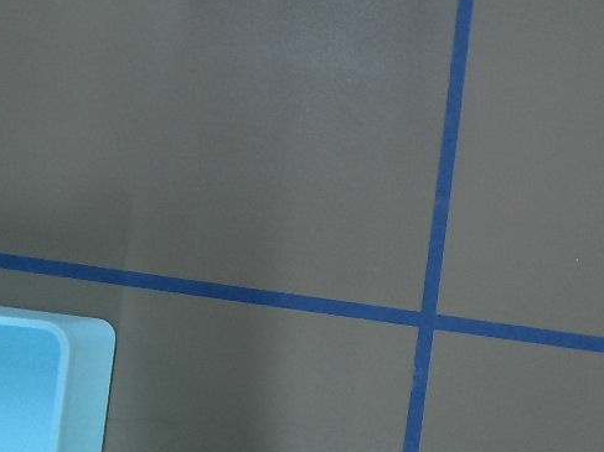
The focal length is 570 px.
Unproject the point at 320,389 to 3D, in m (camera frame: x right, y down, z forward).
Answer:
(0.013, 0.111, 0.386)

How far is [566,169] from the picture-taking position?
0.397 metres

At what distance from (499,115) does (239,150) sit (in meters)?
0.180

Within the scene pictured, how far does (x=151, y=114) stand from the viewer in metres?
0.397

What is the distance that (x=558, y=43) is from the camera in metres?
0.402

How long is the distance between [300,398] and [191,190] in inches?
6.33

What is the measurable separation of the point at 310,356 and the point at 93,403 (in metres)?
0.142

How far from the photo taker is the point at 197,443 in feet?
1.258

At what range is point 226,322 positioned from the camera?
388mm

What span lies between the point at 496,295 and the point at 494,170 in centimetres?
8.6

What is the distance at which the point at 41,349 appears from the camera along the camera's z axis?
382mm

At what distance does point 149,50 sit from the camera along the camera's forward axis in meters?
0.399

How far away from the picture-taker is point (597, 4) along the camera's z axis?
1.324ft

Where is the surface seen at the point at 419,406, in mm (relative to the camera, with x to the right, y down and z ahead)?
(79, 122, 387)

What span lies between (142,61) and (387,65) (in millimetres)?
171

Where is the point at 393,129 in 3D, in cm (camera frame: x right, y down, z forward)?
(6.3, -6.7, 39.7)

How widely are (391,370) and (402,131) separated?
0.537ft

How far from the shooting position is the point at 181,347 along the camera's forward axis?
0.387 metres
